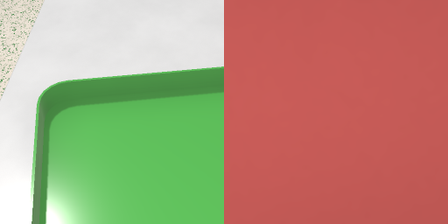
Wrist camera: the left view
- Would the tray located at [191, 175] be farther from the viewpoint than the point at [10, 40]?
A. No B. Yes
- A
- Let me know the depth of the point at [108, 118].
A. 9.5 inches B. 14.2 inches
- B
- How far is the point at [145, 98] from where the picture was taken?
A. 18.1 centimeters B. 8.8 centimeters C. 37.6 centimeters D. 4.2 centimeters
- C
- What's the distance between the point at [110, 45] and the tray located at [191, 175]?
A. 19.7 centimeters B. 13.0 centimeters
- A
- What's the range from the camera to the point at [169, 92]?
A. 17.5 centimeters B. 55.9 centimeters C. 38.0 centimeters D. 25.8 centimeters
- C
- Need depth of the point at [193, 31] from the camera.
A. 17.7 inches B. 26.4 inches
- A
